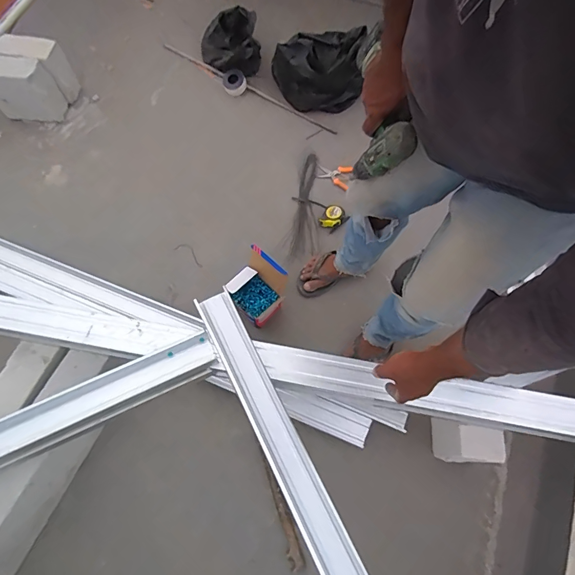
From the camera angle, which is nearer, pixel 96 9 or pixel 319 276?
pixel 319 276

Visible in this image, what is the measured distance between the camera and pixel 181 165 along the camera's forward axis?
4.761 feet

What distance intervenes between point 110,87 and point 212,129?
1.392 ft

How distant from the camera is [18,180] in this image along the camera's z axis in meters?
1.354

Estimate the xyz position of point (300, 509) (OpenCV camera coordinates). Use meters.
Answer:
(0.025, 0.424, 0.749)

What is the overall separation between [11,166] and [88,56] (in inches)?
20.34

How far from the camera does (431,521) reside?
1.009m

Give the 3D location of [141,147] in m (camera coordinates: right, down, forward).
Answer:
(-0.541, -0.519, 1.458)

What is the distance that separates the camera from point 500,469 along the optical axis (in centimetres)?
101.9

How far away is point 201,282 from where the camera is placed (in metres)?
1.248

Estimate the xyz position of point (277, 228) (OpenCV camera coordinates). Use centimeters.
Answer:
(-3.4, -19.9, 132.2)

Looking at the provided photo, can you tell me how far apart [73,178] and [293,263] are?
846 millimetres

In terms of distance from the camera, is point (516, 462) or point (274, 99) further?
point (274, 99)

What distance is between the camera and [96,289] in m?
1.193

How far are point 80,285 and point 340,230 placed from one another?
827 mm

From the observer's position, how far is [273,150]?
1.447m

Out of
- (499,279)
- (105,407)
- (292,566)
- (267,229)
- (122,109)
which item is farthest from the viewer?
(122,109)

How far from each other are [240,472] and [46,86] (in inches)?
55.62

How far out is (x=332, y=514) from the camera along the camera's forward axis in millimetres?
744

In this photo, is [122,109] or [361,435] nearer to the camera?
[361,435]

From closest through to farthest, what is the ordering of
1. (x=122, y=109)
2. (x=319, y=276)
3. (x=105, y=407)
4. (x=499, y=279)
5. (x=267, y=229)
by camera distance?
(x=499, y=279) < (x=105, y=407) < (x=319, y=276) < (x=267, y=229) < (x=122, y=109)

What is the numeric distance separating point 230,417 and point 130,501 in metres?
0.337

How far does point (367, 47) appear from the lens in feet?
2.120
